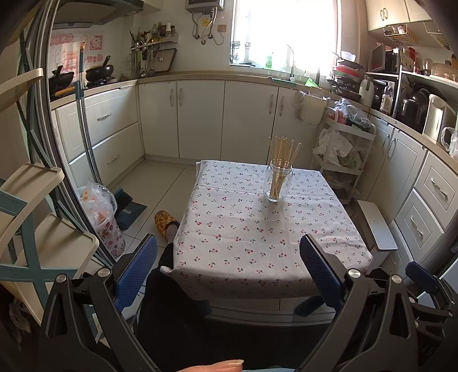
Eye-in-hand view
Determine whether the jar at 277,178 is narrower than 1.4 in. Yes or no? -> no
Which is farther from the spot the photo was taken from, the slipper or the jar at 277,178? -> the slipper
